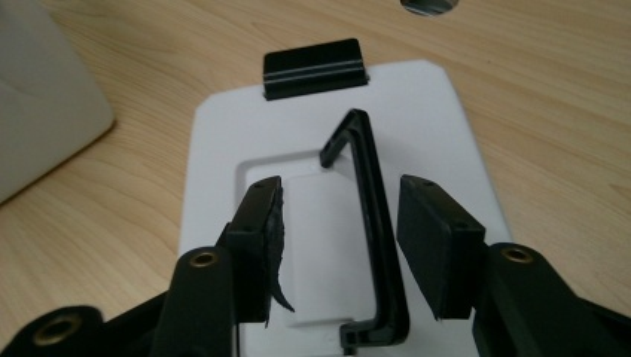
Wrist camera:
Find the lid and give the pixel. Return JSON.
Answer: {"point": [223, 149]}
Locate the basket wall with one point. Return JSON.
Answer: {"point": null}
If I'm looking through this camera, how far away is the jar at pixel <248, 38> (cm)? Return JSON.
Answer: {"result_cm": null}
